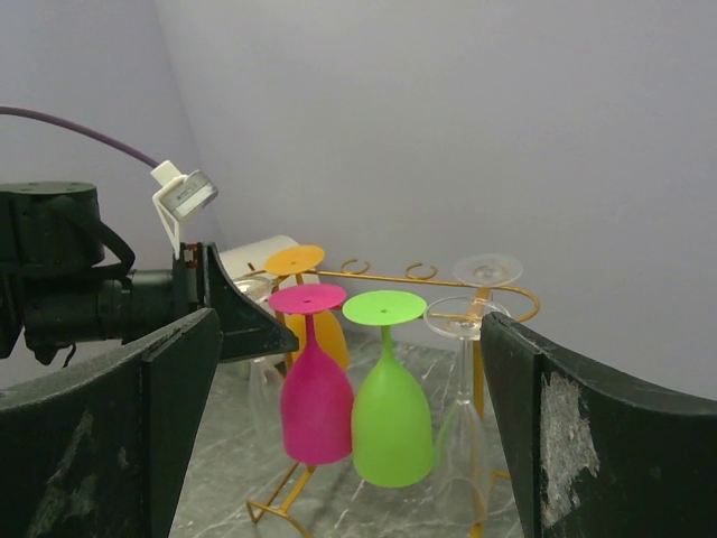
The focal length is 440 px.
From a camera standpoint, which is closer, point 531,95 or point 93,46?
point 531,95

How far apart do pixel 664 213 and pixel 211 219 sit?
0.89 metres

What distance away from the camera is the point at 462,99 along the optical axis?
66.7 centimetres

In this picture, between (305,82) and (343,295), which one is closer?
(343,295)

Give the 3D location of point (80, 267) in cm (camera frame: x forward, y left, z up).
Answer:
(31.3, 20.6, -0.1)

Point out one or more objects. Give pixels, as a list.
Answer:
- orange glass [295,259]

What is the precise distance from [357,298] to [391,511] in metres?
0.34

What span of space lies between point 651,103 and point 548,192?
170 mm

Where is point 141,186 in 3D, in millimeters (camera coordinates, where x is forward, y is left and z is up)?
(869, 447, 157)

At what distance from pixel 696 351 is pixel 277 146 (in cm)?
79.8

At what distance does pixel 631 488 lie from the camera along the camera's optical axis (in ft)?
0.21

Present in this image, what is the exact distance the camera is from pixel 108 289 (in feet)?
1.11

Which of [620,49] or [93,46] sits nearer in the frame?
[620,49]

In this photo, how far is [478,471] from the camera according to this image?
40.6cm

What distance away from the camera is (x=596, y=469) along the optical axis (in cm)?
7.3

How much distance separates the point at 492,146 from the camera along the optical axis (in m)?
0.68

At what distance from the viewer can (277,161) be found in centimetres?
88.7

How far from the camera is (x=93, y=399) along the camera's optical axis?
0.272 ft
